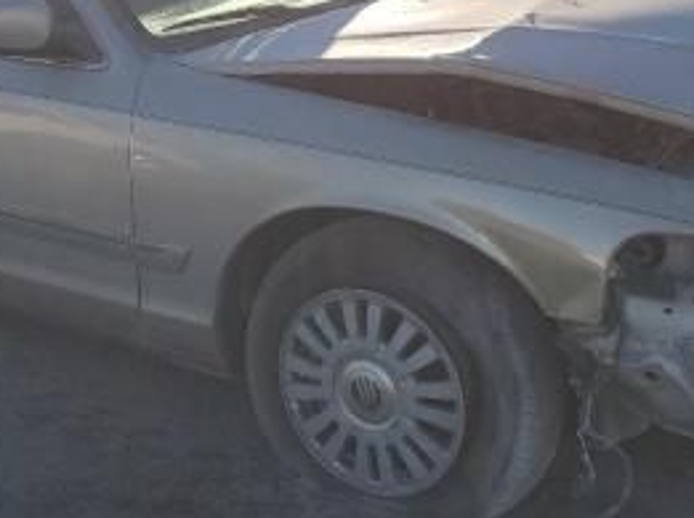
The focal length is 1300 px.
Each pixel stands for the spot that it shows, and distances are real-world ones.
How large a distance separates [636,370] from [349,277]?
2.24 ft

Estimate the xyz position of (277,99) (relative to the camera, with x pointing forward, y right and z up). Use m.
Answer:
(3.15, -0.17, 0.39)

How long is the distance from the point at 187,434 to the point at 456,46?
137 centimetres

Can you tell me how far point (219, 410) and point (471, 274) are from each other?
1.10 metres

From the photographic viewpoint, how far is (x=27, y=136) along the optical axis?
11.4ft

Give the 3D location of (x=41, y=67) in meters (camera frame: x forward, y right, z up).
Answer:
(3.45, -0.83, 0.52)

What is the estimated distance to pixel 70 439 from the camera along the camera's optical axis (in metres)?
3.59

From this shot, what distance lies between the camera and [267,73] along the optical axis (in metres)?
3.19

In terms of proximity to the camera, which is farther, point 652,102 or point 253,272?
point 253,272

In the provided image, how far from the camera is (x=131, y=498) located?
3293mm

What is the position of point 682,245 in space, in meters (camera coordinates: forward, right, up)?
(2.86, 0.72, 0.03)

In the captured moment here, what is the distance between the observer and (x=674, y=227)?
8.97 ft

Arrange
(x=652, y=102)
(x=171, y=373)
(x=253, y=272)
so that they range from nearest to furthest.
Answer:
(x=652, y=102)
(x=253, y=272)
(x=171, y=373)

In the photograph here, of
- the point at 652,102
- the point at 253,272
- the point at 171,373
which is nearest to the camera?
the point at 652,102

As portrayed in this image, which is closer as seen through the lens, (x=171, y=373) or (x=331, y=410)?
(x=331, y=410)

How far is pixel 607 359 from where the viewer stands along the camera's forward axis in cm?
286

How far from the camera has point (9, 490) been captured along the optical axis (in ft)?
10.9

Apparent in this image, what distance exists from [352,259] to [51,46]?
1028 millimetres

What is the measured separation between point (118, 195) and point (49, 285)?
1.42 ft

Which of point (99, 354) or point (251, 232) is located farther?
point (99, 354)

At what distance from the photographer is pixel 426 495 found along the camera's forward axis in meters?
3.17

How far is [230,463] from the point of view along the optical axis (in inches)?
137

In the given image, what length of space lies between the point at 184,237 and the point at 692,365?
1.27m
